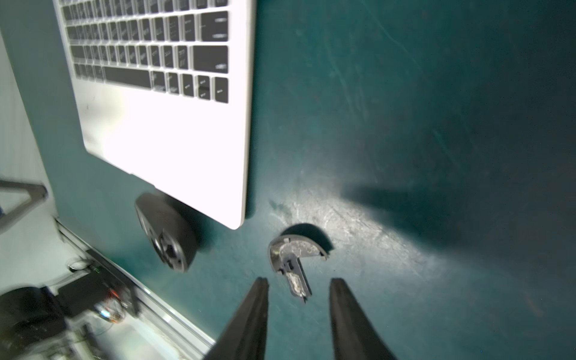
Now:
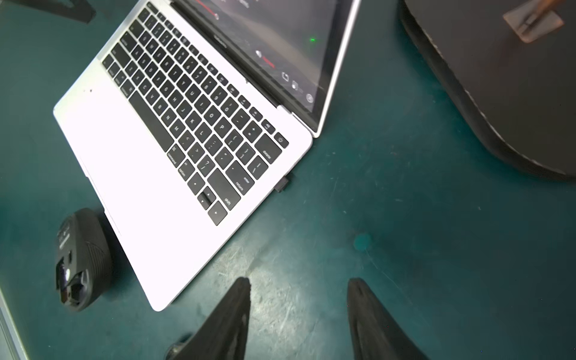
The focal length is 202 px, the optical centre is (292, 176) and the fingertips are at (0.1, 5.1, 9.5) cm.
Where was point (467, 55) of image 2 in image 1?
out of view
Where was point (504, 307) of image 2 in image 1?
out of view
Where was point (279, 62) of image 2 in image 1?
out of view
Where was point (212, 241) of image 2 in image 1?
[234, 122]
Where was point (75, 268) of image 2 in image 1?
[156, 234]
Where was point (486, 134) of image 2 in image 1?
out of view
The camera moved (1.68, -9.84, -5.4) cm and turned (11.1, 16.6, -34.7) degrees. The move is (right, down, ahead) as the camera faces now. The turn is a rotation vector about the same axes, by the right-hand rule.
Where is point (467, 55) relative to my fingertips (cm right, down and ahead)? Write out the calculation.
Match in image 1: out of view, so can't triangulate
Estimated depth ≈ 15.5 cm
Right of the camera ≈ 13.4 cm
Down from the camera ≈ -8.7 cm
Offset = (right, down, depth) - fingertips = (13.4, -8.7, 15.5) - (0.1, 5.1, 9.5) = (13.3, -13.8, 6.0) cm
Would the fingertips close on that exact spot? no
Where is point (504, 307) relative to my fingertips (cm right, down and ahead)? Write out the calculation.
Match in image 1: out of view, so can't triangulate
Estimated depth ≈ 14.2 cm
Right of the camera ≈ 14.9 cm
Down from the camera ≈ 8.6 cm
Offset = (right, down, depth) - fingertips = (14.9, 8.6, 14.2) - (0.1, 5.1, 9.5) = (14.8, 3.5, 4.7) cm
Would the fingertips close on that exact spot? no
